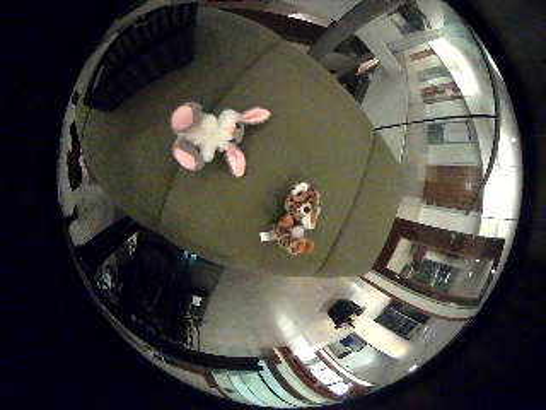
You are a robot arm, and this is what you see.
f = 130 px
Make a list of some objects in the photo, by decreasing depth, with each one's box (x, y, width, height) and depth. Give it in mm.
1. green sofa: [82, 7, 319, 270], 386 mm
2. brown tiger plush toy: [261, 183, 60, 72], 281 mm
3. white bunny plush toy: [171, 102, 100, 76], 199 mm

